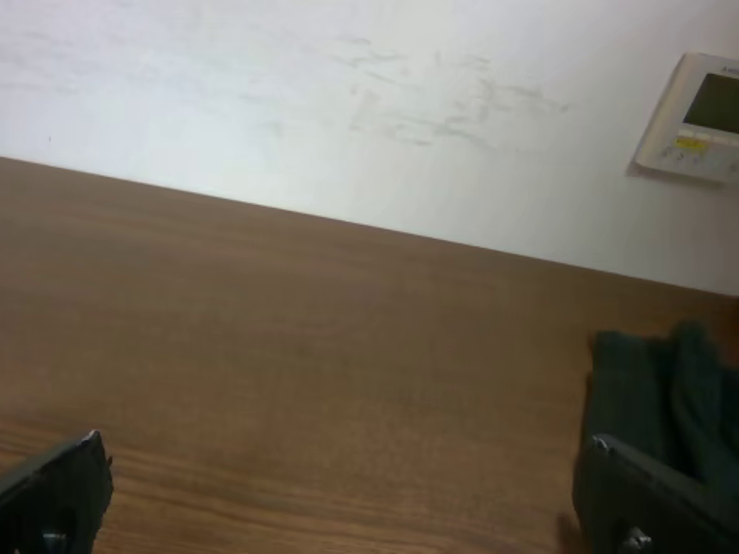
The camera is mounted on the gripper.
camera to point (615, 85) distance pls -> 56.3 centimetres
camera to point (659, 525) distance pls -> 7.4 centimetres
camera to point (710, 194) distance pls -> 62.9 centimetres
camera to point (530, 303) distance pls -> 54.6 centimetres
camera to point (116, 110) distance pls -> 56.3 centimetres
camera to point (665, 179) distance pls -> 61.7 centimetres
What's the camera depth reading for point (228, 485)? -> 27.6 centimetres
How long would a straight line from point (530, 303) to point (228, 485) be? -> 37.9 centimetres
